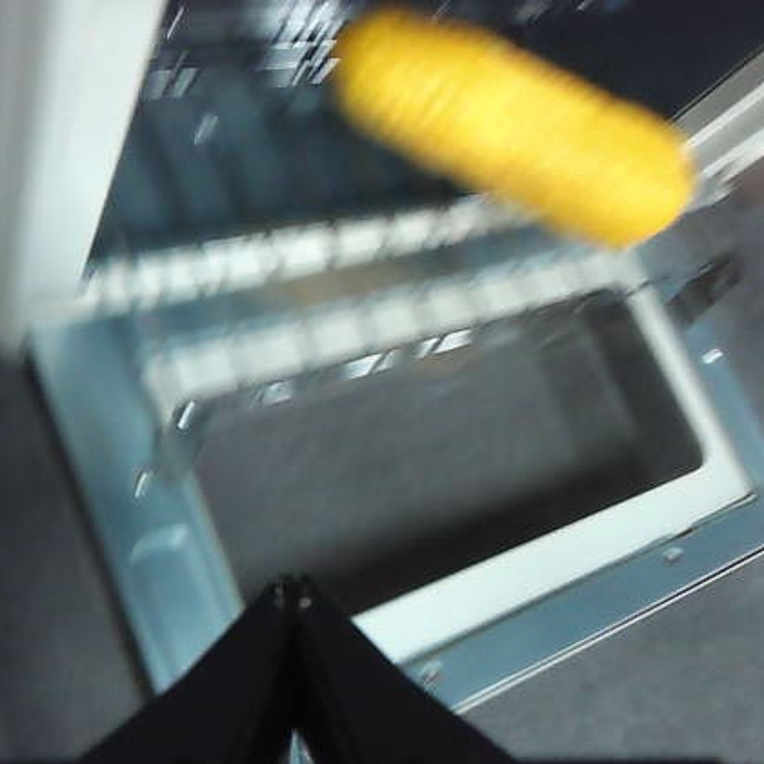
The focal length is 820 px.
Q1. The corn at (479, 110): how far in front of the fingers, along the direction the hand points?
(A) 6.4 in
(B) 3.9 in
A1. (A) 6.4 in

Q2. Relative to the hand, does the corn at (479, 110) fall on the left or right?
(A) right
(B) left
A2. (A) right

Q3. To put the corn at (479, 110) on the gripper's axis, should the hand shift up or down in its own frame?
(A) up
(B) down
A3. (A) up

